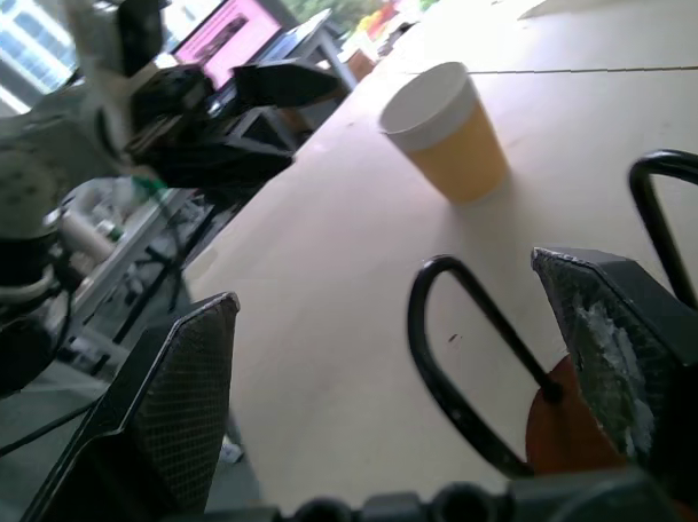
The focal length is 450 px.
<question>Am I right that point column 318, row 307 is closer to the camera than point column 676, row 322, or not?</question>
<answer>No.</answer>
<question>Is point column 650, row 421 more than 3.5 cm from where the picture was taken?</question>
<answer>Yes.</answer>
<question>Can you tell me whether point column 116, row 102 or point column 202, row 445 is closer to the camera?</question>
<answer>point column 202, row 445</answer>
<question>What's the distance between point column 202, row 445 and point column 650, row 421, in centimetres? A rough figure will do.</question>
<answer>7</answer>
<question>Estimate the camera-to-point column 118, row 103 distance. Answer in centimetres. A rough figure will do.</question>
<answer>25</answer>
